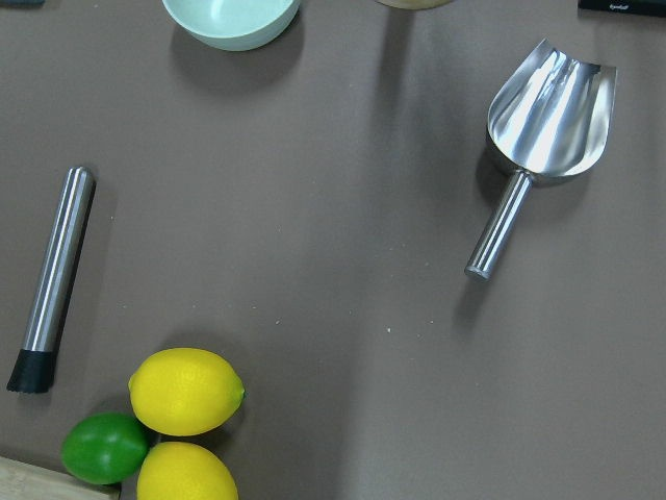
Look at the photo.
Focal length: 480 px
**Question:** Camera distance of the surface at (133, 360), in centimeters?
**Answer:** Approximately 42.7cm.

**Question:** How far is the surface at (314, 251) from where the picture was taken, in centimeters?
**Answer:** Close to 43.1cm.

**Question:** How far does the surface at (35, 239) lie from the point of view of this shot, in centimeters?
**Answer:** Roughly 45.9cm.

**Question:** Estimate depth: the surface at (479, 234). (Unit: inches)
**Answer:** Its depth is about 16.5in.

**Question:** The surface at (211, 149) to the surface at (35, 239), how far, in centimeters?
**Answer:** My estimate is 18.8cm.

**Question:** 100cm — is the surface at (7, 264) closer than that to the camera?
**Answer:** Yes.

